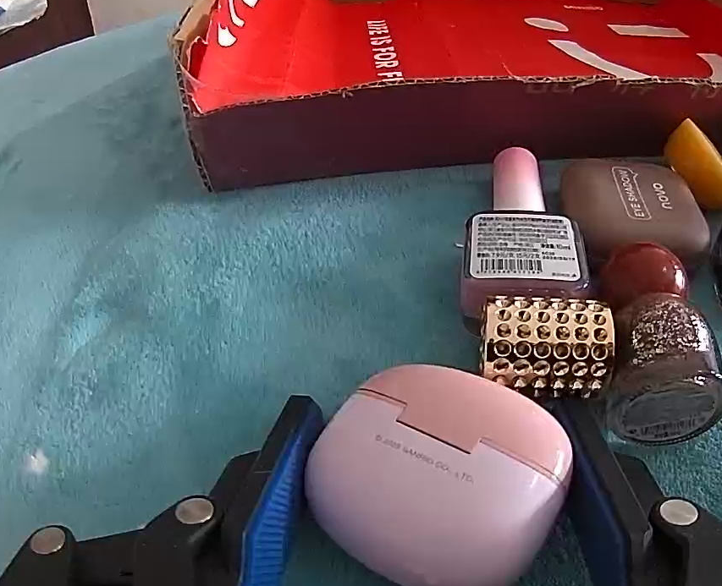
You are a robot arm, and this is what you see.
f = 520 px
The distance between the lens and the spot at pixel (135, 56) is 35 centimetres.
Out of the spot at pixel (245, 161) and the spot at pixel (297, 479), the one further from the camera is the spot at pixel (245, 161).
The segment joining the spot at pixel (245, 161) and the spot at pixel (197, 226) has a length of 3 centimetres.
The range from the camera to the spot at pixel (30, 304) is 16 centimetres.
